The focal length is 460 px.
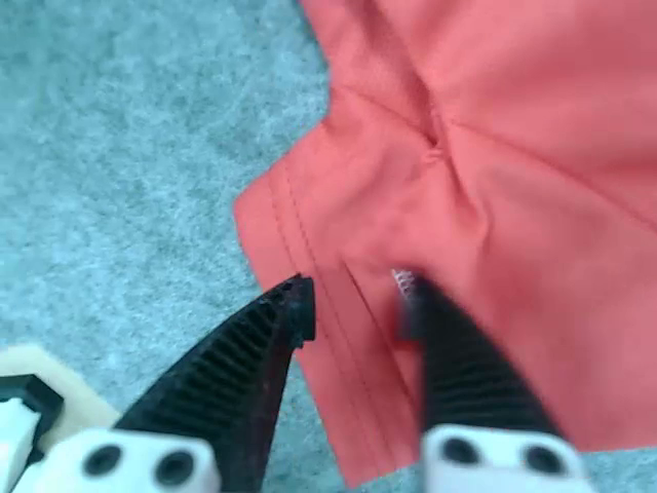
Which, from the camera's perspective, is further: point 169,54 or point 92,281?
point 92,281

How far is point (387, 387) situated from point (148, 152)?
101mm

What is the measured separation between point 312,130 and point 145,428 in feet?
0.250

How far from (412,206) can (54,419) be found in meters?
0.131

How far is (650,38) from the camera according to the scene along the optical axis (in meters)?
0.112

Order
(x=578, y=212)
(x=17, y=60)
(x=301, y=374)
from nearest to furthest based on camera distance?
(x=17, y=60) → (x=578, y=212) → (x=301, y=374)

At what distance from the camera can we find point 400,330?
0.143m

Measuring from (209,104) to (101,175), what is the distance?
0.034 m

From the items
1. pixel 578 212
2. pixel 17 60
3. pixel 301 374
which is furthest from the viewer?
pixel 301 374

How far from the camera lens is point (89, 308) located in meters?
0.136

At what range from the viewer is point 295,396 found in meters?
0.153

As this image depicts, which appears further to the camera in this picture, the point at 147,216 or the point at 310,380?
the point at 310,380

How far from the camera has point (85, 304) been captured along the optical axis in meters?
0.135

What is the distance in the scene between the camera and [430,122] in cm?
11.9

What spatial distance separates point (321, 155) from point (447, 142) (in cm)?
3.3

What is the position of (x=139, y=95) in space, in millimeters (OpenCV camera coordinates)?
(-44, -35, 113)

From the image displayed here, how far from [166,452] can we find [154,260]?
67 millimetres

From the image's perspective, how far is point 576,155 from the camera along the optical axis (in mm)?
123

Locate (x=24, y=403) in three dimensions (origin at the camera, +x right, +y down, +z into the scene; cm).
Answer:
(-9.3, 5.1, 14.5)

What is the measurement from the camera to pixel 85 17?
0.344 feet

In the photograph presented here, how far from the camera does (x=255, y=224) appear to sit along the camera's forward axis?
0.126 metres

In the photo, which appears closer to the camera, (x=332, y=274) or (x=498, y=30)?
(x=498, y=30)

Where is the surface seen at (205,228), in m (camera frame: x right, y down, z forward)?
(-0.032, -0.003, 0.128)
